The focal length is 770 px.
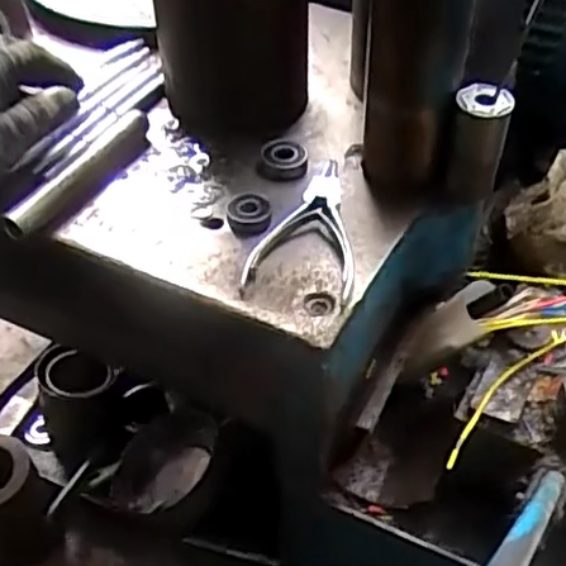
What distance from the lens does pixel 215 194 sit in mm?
562

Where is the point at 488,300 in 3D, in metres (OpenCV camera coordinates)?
(0.159, 0.014, 0.589)

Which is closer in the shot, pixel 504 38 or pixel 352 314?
pixel 352 314

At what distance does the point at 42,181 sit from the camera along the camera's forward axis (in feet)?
1.803

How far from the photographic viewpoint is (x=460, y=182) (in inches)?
21.35

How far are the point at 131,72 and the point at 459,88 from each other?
278 mm

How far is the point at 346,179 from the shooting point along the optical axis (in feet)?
1.875

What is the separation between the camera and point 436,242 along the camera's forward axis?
1.864 feet

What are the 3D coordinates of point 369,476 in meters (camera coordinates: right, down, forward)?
(0.068, 0.153, 0.598)

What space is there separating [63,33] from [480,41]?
364 mm

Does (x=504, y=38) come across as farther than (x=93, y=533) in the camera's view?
No

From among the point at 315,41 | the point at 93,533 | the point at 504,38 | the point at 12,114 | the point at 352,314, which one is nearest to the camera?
the point at 352,314

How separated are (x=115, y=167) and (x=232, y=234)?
0.349ft

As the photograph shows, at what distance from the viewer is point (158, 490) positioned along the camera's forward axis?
0.849 meters

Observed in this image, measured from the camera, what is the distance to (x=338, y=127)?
2.046ft

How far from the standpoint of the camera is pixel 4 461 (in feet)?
2.528

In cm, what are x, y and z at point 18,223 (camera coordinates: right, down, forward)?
(-16.9, -3.7, 51.6)

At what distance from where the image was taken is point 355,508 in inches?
22.87

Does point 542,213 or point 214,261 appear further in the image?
point 542,213

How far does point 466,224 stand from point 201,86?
0.301m

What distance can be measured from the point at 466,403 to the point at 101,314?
26.5cm

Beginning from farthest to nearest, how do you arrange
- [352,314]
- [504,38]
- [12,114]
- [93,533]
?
[93,533]
[504,38]
[12,114]
[352,314]

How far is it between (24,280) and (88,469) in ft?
1.133
